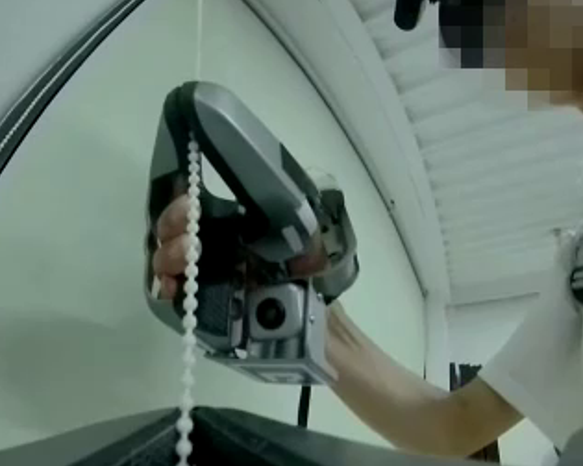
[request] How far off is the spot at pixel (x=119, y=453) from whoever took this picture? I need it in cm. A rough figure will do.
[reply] Around 5 cm.
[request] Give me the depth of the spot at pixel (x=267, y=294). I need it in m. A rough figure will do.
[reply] The spot at pixel (x=267, y=294) sits about 0.16 m away.
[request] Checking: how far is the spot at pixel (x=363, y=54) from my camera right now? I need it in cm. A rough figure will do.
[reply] 122 cm.
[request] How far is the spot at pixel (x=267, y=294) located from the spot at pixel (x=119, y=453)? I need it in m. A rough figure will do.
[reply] My estimate is 0.12 m.
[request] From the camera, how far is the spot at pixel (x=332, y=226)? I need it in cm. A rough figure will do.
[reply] That's 19 cm.
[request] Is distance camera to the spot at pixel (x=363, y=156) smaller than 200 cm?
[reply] yep
